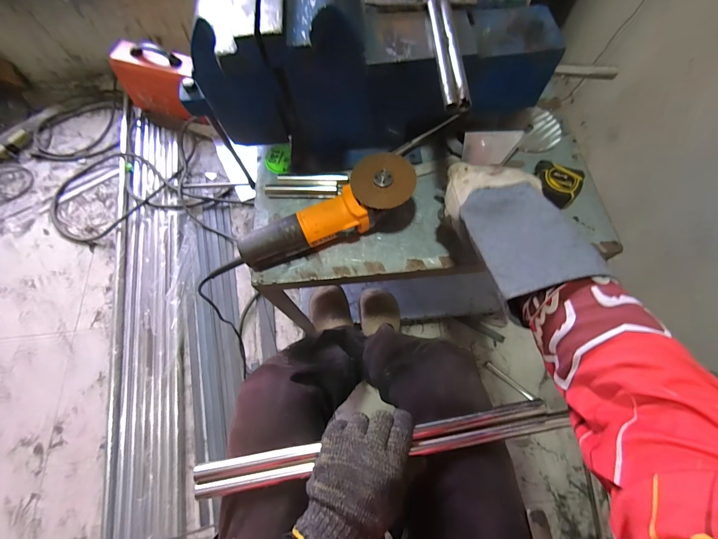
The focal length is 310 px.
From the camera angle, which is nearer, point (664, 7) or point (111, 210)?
point (664, 7)

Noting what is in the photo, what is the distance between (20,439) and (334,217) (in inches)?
47.44

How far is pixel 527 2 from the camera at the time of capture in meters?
0.478

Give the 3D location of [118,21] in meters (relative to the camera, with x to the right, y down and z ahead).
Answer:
(-0.921, -0.950, 1.183)

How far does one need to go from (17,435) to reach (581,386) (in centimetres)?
142.5

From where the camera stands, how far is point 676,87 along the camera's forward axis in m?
0.777

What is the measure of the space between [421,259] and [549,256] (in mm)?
227

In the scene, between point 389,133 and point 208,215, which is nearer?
point 389,133

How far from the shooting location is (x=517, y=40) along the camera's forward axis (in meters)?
0.446

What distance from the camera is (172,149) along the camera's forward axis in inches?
48.70

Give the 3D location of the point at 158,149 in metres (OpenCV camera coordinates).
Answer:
(-0.806, -0.483, 1.242)

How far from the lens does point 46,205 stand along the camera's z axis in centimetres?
120.1

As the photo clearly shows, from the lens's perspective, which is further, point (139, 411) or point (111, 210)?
point (111, 210)

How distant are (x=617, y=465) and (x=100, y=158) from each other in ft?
5.580

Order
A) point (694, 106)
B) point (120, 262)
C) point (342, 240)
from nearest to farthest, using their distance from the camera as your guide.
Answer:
point (342, 240)
point (694, 106)
point (120, 262)

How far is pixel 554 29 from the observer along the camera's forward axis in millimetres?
444

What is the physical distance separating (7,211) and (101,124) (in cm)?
48.4

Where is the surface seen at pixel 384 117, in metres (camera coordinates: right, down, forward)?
(0.043, -0.250, 0.508)

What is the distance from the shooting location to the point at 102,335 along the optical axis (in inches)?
40.18

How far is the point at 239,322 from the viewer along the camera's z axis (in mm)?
1025

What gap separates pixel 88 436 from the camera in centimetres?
92.1

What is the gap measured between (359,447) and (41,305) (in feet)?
4.309

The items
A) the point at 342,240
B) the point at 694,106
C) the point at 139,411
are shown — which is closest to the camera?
the point at 342,240
